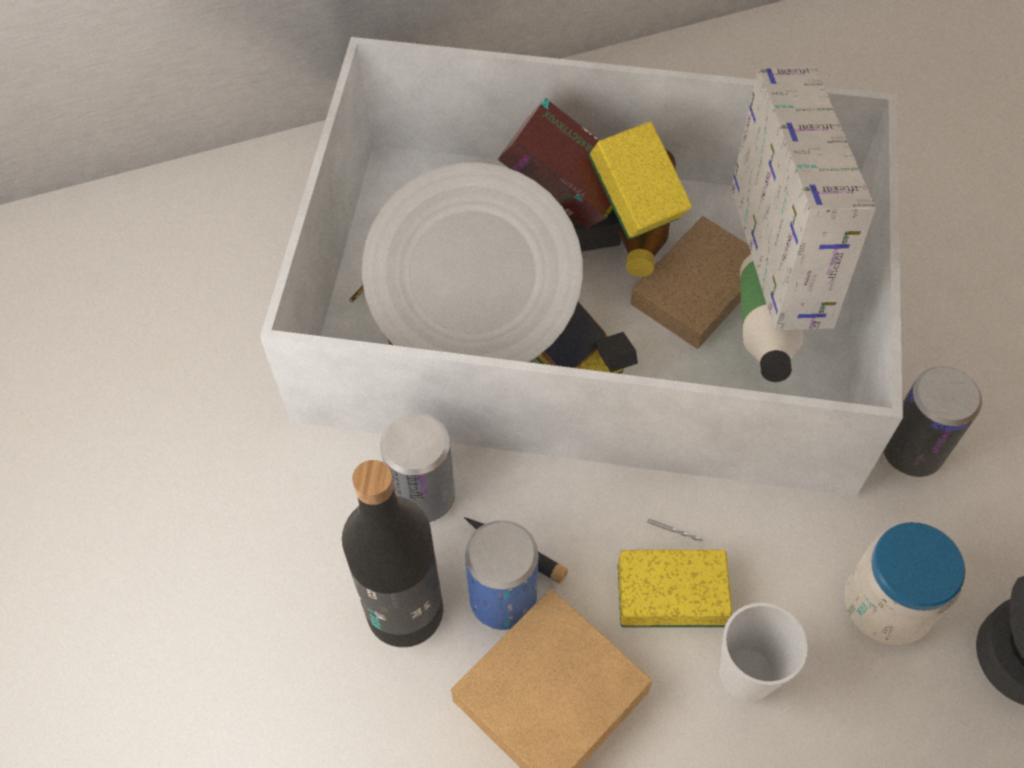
Relative to the camera, the box @ column 694, row 283 sits at a depth of 51.5 inches.
Measured point to point, the box @ column 694, row 283 and the point at column 224, row 550 are 22.8 inches apart.
The z-distance from the camera to the point at column 1006, row 678 is 42.9 inches.
Measured point to point, the point at column 804, row 419 and the can @ column 933, row 420 are 5.3 inches apart.
